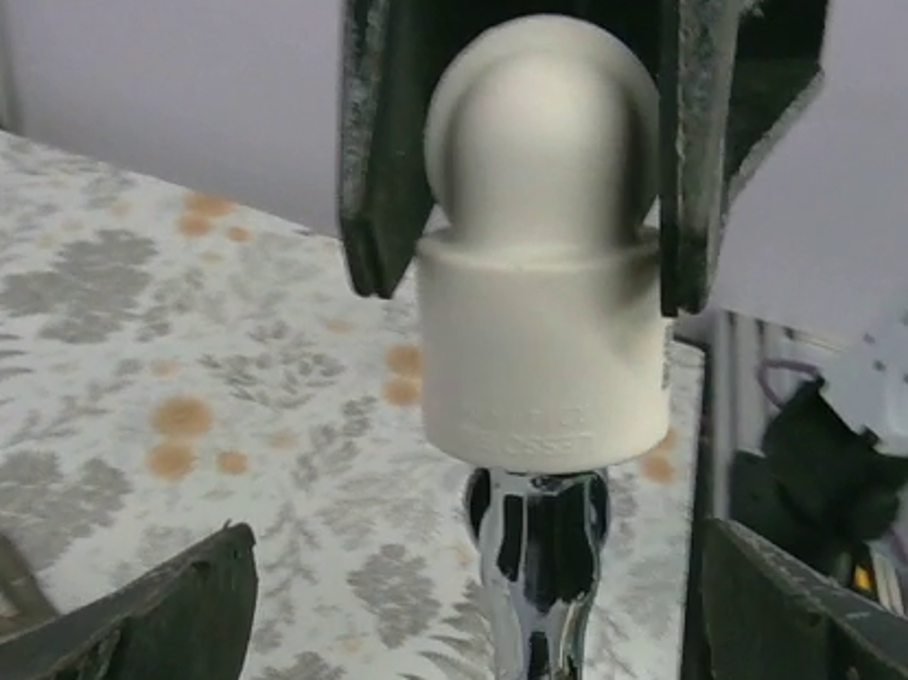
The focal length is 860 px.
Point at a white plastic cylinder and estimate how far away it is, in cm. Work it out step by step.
Pixel: (545, 331)
Edges: (529, 19), (551, 473)
Size in pixels = sqrt((551 - 529)^2 + (473 - 19)^2) = 455 px
Real size ≈ 5.9 cm
Distance = focal length * real size / size in pixels = 860 * 5.9 / 455 = 11.2 cm
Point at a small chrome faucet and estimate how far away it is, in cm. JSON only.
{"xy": [541, 528], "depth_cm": 13.3}
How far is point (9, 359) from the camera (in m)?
0.59
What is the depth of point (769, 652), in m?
0.11
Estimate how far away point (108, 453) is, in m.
0.56
